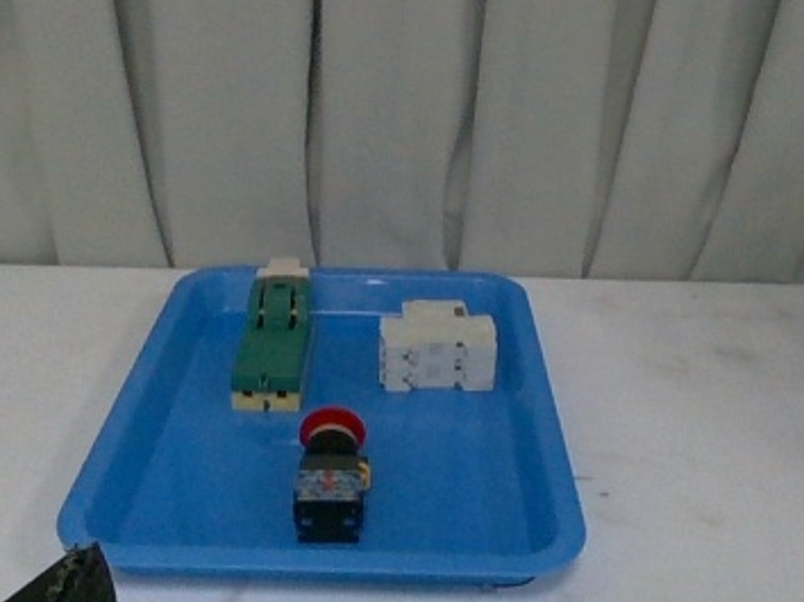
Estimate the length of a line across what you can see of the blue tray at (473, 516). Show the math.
Actual size: about 26.4 cm
Opposite edges: (108, 420), (562, 432)
Apparent size = sqrt((562 - 108)^2 + (432 - 420)^2) = 454 px
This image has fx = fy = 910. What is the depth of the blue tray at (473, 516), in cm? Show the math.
Distance = focal length * actual size / apparent size = 910 * 26.4 / 454 = 52.9 cm
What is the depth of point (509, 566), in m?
0.44
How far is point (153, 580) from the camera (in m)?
0.47
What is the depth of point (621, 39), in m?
0.65
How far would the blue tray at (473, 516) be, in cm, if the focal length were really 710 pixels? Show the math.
Distance = focal length * actual size / apparent size = 710 * 26.4 / 454 = 41.3 cm
